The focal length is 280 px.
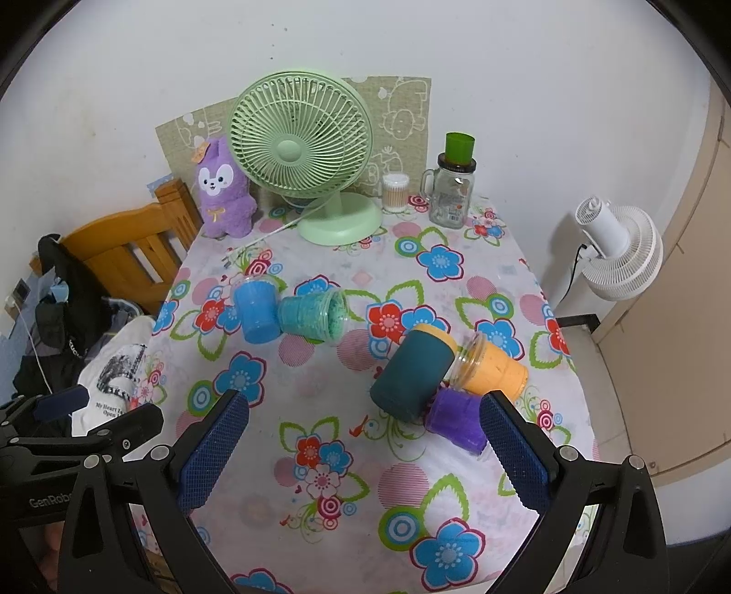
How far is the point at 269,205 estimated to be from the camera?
24.22 inches

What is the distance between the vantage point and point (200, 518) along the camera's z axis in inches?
9.44

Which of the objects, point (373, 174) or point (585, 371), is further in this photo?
point (585, 371)

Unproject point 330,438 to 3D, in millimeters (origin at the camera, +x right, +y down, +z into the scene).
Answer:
(-39, 150, 311)

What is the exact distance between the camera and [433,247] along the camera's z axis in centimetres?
49.7

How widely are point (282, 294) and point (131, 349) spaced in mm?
464

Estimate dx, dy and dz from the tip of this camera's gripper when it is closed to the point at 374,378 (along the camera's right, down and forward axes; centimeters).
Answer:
(1.4, 4.8, 22.7)

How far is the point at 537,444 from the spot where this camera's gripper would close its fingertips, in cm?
8.1

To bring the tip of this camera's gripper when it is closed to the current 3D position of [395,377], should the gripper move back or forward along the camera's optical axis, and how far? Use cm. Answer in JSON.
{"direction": "forward", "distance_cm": 17.4}

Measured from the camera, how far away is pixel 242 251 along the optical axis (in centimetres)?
52.3

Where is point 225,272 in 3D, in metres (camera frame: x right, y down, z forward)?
(-0.267, -0.078, 0.493)

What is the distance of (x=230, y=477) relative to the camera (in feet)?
0.914

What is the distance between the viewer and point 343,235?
1.667 ft

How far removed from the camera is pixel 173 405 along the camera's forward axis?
0.335m

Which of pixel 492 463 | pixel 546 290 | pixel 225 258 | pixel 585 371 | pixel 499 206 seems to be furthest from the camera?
pixel 585 371

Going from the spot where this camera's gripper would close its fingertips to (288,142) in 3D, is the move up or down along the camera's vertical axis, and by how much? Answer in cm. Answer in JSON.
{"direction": "up", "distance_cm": 25.8}

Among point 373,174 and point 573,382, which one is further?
point 373,174

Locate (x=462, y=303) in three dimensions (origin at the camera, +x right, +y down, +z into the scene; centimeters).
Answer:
(15.3, -1.3, 41.7)

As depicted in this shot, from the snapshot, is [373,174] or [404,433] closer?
[404,433]

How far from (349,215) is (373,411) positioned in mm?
375

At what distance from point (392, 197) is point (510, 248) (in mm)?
260

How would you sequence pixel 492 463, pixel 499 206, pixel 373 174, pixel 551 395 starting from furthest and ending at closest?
pixel 499 206 > pixel 373 174 > pixel 551 395 > pixel 492 463

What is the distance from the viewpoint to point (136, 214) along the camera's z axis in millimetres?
517

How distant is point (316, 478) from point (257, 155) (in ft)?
1.403

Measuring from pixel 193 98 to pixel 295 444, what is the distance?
26.01 inches

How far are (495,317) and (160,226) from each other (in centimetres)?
78.1

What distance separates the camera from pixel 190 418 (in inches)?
12.76
